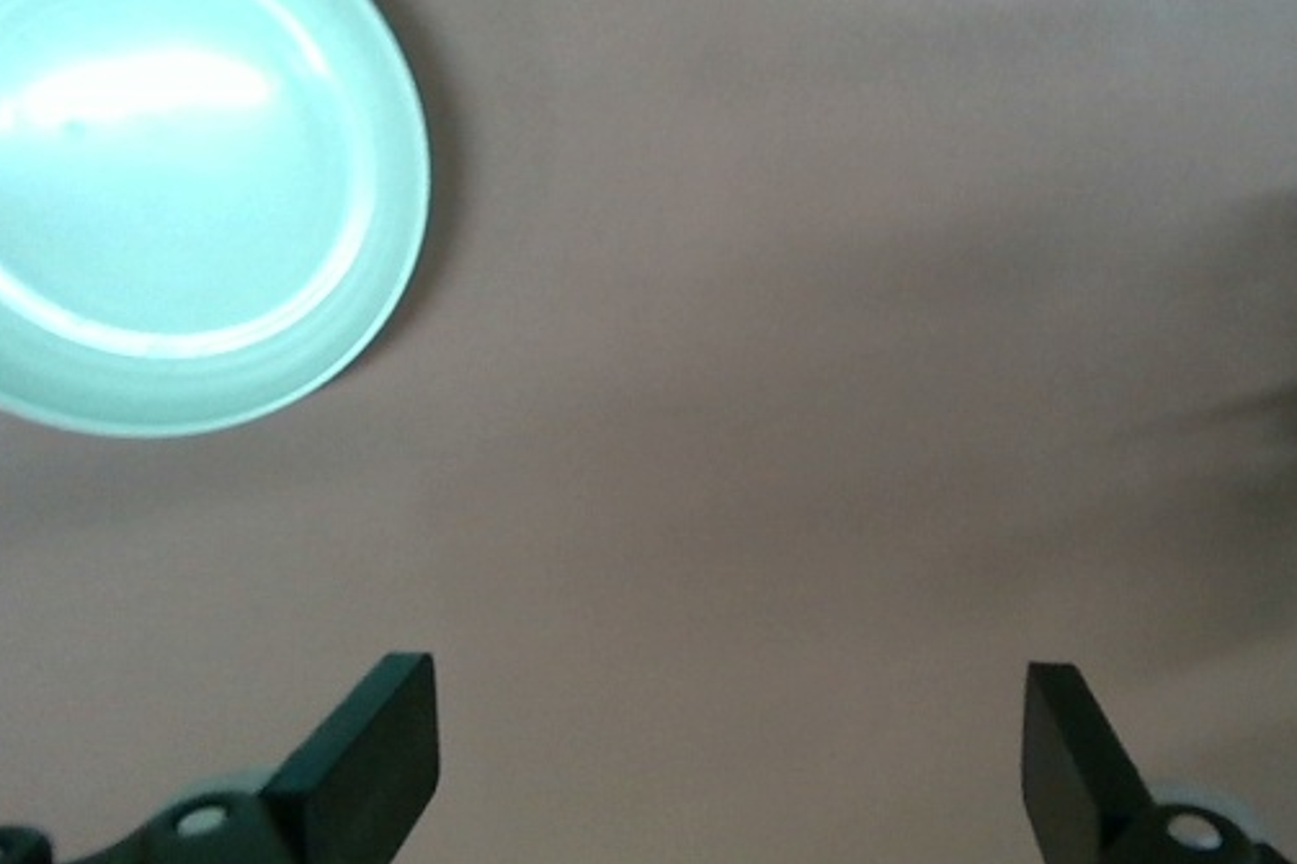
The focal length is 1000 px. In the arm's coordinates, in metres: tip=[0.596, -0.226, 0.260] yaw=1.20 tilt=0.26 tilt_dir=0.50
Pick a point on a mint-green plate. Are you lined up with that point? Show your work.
Mint-green plate: pixel (194, 125)
Where the gripper would land: (640, 336)
Offset right in the image ≈ -0.154 m
Offset up in the image ≈ 0.092 m
Image right, in the arm's axes = (cos(yaw), sin(yaw)) = (cos(1.20), sin(1.20)) = (0.362, 0.932)
Image up, in the arm's axes = (-sin(yaw), cos(yaw)) = (-0.932, 0.362)
Move = offset right × image right + offset up × image up = -0.154 × (0.362, 0.932) + 0.092 × (-0.932, 0.362) = (-0.141, -0.110) m
Goal = tip + move = (0.596, -0.226) + (-0.141, -0.110) = (0.455, -0.336) m
Length of the move = √((-0.141)² + (-0.110)²) = 0.179 m
Lined up (within 0.02 m)? 0.179 ≥ 0.02, so no
